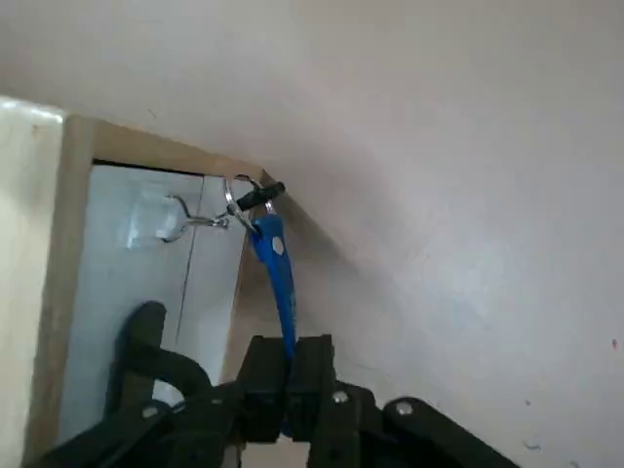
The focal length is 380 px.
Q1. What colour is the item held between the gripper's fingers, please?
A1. It is blue.

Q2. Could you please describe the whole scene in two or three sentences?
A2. A gripper is holding a strap-like item with metal rings attached, close to a hook fixed to a pale panel. The panel sits inside a light wooden frame, next to a plain, pale surface with a few small marks on it.

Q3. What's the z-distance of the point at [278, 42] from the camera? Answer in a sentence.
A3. That's 287 millimetres.

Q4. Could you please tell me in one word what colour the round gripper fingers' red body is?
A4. Black

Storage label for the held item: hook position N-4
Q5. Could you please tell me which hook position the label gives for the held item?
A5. Hook position N-4

